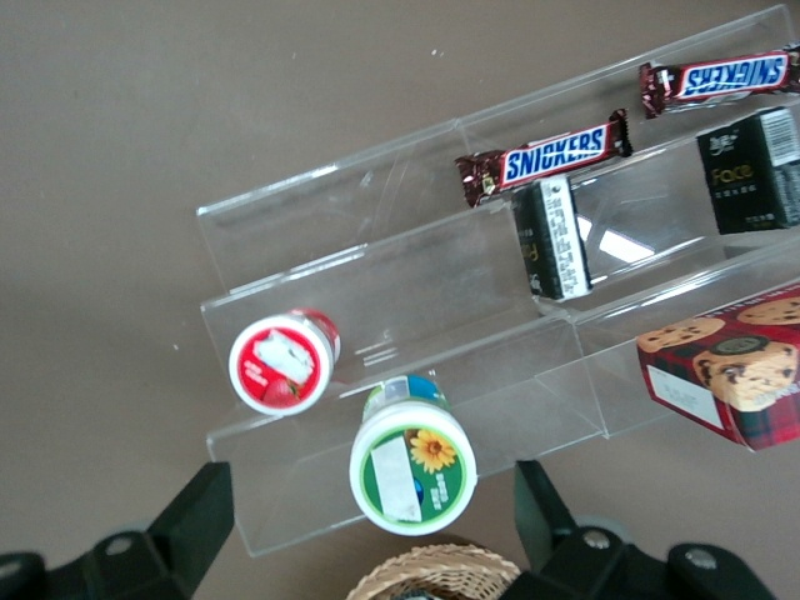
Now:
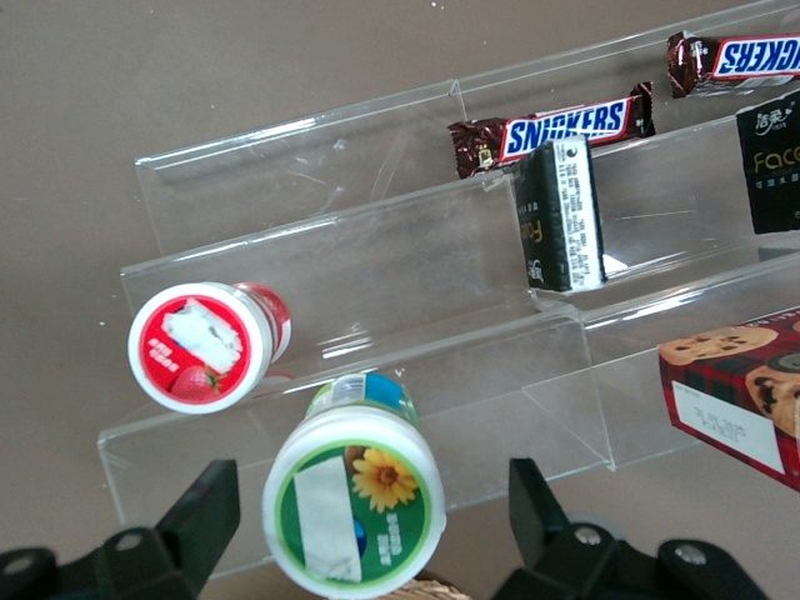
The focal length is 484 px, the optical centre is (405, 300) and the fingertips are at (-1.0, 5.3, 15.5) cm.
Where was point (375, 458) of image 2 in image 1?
[425, 436]
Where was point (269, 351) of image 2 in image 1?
[331, 365]
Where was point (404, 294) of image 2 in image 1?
[430, 307]
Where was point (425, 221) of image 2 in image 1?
[442, 246]
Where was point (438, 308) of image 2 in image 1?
[458, 316]
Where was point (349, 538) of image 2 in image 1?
[411, 492]
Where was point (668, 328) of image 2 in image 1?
[647, 321]
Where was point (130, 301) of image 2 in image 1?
[210, 330]
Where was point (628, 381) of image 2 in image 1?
[617, 366]
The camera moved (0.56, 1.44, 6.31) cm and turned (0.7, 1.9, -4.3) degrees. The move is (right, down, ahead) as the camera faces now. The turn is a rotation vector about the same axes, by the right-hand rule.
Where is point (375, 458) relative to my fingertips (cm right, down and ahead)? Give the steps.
In image 1: (425, 436)
Lens distortion: small
With the camera's turn undone = (425, 436) rotated by (-0.7, -1.9, 4.3) degrees = (398, 443)
Shift in x = 398 - 375 = 23 px
Pixels from centre = 398 - 405 = -7 px
Depth = (focal length × move right - pixels from centre × move ahead) / shift = (484 × 0.56 - (-7) × 6.31) / 23 = (271.04 - (-44.17)) / 23 = 315.21 / 23 = 13.7 cm
Right of the camera = (x - centre x) × depth / focal length = (375 - 405) × 13.7 / 484 = -0.8 cm
Down from the camera = (y - centre y) × depth / focal length = (458 - 300) × 13.7 / 484 = 4.5 cm
Offset = (right, down, depth) - fingertips = (-0.8, 4.5, 13.7) - (-1.0, 5.3, 15.5) = (0.2, -0.8, -1.8) cm
Between the fingers? maybe
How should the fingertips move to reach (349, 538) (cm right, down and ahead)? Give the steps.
In image 1: (411, 492)
Lens distortion: small
With the camera's turn undone = (411, 492) rotated by (-0.7, -1.9, 4.3) degrees = (380, 498)
Shift in y = 498 - 538 = -40 px
Pixels from centre = 498 - 300 = 198 px
Depth = (focal length × move down - pixels from centre × move ahead) / shift = (484 × 1.44 - 198 × 6.31) / (-40) = (696.96 - 1249.38) / (-40) = -552.42 / (-40) = 13.8 cm
Right of the camera = (x - centre x) × depth / focal length = (349 - 405) × 13.8 / 484 = -1.6 cm
Down from the camera = (y - centre y) × depth / focal length = (538 - 300) × 13.8 / 484 = 6.8 cm
Offset = (right, down, depth) - fingertips = (-1.6, 6.8, 13.8) - (-1.0, 5.3, 15.5) = (-0.6, 1.5, -1.7) cm
Between the fingers? maybe
